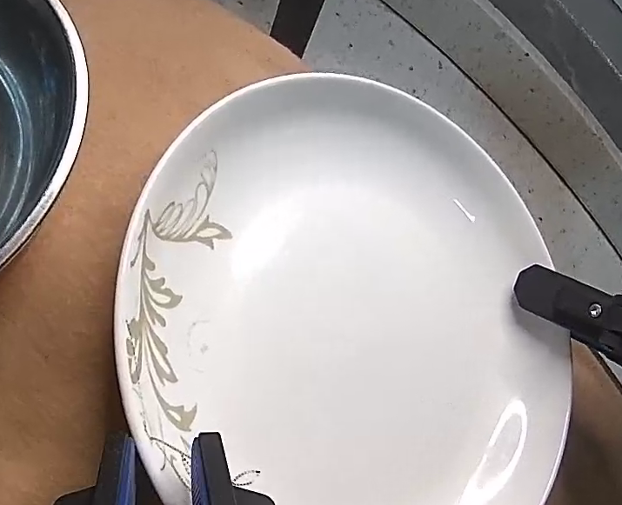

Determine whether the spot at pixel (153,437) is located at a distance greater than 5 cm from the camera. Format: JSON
{"estimate": true}
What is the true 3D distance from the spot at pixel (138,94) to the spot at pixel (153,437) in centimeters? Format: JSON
{"estimate_cm": 11.5}
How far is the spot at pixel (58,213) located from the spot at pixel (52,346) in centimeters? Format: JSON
{"estimate_cm": 4.1}
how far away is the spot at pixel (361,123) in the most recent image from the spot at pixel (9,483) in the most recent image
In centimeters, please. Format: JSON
{"estimate_cm": 16.3}
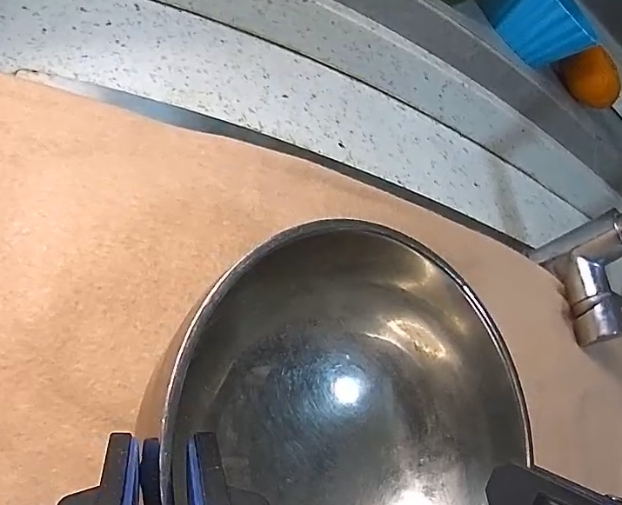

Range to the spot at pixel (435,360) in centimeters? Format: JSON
{"estimate_cm": 19.1}
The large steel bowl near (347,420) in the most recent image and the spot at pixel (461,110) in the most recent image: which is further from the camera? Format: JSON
{"estimate": "spot at pixel (461,110) in the most recent image"}
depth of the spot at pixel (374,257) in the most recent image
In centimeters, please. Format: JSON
{"estimate_cm": 17.9}
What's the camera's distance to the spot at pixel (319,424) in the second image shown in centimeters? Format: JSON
{"estimate_cm": 16.6}
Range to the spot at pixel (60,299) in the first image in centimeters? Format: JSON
{"estimate_cm": 13.9}
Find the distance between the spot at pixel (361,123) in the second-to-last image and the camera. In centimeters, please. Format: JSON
{"estimate_cm": 19.0}
